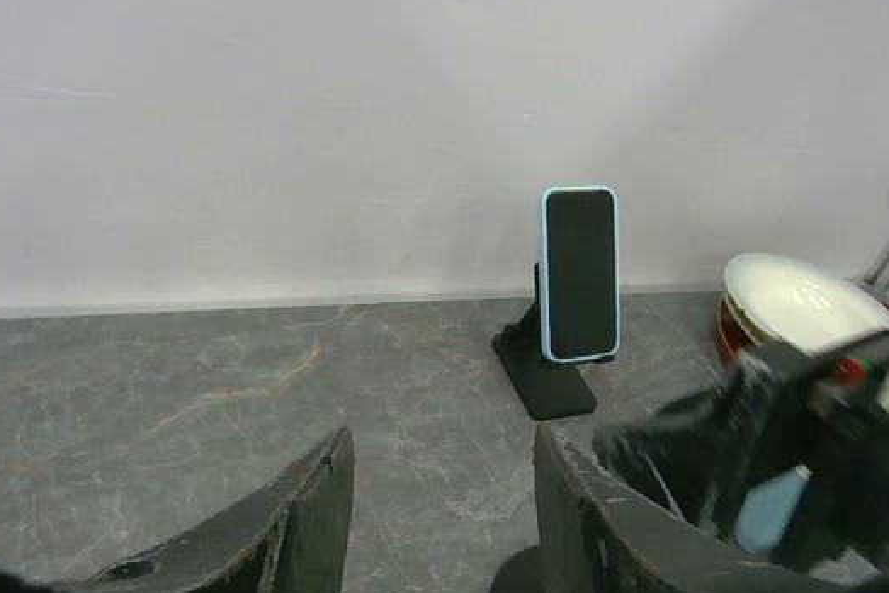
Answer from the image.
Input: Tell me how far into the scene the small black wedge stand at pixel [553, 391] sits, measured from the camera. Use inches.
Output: about 25.3 in
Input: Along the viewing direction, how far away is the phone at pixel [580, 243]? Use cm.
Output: about 57.6 cm
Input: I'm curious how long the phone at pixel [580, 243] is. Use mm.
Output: about 150 mm
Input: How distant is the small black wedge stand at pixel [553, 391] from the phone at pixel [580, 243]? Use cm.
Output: about 14.7 cm
